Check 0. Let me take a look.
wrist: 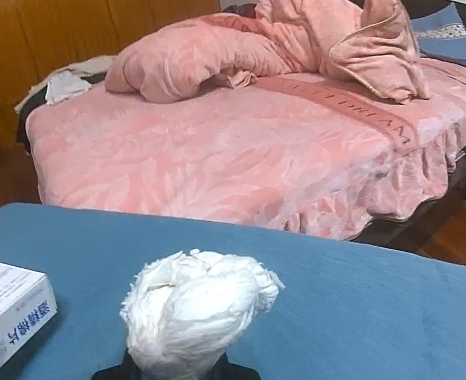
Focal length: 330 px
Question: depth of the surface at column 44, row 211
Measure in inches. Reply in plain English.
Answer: In camera coordinates, the surface at column 44, row 211 has a depth of 13.9 in.

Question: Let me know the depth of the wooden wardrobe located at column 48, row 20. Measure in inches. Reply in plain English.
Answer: Seen from the camera, the wooden wardrobe located at column 48, row 20 lies at a depth of 86.4 in.

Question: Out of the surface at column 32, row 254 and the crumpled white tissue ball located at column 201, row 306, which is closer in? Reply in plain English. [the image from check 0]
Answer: From the camera's viewpoint, the closer of the surface at column 32, row 254 and the crumpled white tissue ball located at column 201, row 306 is the crumpled white tissue ball located at column 201, row 306.

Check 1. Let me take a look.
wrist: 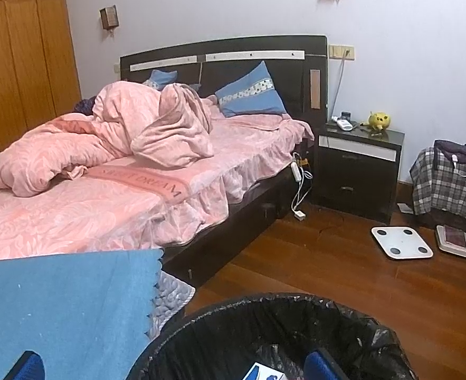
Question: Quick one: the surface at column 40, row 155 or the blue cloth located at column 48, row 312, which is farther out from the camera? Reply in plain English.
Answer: Seen from the camera, of the blue cloth located at column 48, row 312 and the surface at column 40, row 155 the further one is the surface at column 40, row 155.

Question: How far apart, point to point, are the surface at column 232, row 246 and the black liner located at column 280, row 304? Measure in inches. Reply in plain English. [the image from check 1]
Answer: Taking depth into account, the surface at column 232, row 246 and the black liner located at column 280, row 304 are 38.4 in apart.

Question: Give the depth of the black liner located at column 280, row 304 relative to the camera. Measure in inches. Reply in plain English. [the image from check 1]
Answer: Measured from the camera, the black liner located at column 280, row 304 is 17.7 in away.

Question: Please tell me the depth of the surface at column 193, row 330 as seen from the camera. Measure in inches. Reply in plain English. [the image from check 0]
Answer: The distance from the camera to the surface at column 193, row 330 comes out to 3.3 in.

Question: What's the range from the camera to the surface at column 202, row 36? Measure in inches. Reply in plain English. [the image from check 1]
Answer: The distance between the lens and the surface at column 202, row 36 is 94.7 in.

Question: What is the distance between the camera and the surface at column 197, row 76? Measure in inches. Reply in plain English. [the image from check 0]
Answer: The surface at column 197, row 76 is at a depth of 31.0 in.

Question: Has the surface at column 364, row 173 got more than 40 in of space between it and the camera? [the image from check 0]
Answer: no

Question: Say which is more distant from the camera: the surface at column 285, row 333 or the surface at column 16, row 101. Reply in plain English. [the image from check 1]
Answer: In terms of distance to the camera, between the surface at column 285, row 333 and the surface at column 16, row 101 the larger belongs to the surface at column 16, row 101.

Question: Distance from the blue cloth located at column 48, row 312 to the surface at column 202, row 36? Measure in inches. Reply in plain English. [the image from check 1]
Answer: The surface at column 202, row 36 and the blue cloth located at column 48, row 312 sit about 95.8 in from each other.

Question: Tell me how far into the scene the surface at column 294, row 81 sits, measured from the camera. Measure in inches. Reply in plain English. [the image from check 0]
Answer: The distance between the lens and the surface at column 294, row 81 is 36.2 in.

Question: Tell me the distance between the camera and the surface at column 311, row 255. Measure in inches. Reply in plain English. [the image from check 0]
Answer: The surface at column 311, row 255 lies at roughly 9.8 in from the camera.

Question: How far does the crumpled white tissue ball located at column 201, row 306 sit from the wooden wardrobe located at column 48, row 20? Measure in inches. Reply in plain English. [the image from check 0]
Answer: The real-world distance between the wooden wardrobe located at column 48, row 20 and the crumpled white tissue ball located at column 201, row 306 is approximately 118.4 in.

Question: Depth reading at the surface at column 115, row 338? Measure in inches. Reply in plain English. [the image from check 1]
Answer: The range from the camera to the surface at column 115, row 338 is 15.9 in.

